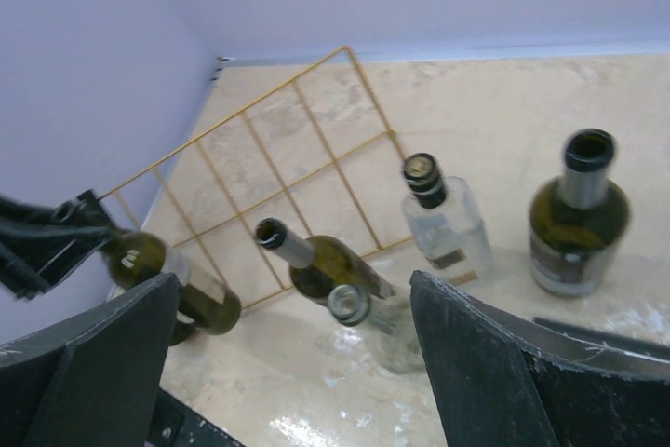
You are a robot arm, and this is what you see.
| the wine bottle located at (325, 265) horizontal side vs hand | right |
| fingertips → the black cap located at (591, 144) | 241 millimeters |
